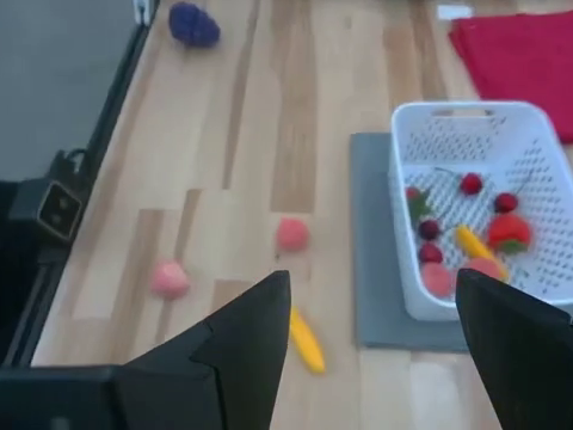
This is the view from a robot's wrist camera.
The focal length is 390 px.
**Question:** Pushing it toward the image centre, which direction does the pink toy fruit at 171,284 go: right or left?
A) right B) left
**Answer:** A)

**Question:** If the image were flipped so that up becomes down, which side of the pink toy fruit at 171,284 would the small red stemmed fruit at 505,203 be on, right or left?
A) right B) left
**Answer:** A)

